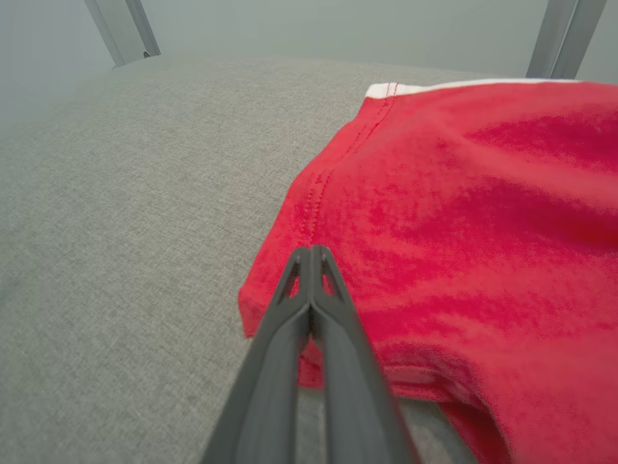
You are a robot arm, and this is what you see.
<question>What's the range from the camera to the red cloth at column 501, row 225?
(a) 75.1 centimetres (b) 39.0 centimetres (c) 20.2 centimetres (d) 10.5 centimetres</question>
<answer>(d) 10.5 centimetres</answer>
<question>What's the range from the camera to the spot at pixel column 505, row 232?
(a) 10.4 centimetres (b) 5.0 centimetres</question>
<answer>(a) 10.4 centimetres</answer>
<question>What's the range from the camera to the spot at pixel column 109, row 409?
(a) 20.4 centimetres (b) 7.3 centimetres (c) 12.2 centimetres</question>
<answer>(c) 12.2 centimetres</answer>
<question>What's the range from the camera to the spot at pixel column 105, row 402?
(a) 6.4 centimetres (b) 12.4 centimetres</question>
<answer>(b) 12.4 centimetres</answer>
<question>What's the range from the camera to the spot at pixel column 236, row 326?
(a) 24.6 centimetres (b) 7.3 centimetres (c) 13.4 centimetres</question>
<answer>(c) 13.4 centimetres</answer>
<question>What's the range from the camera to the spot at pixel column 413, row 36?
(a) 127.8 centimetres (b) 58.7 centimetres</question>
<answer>(b) 58.7 centimetres</answer>
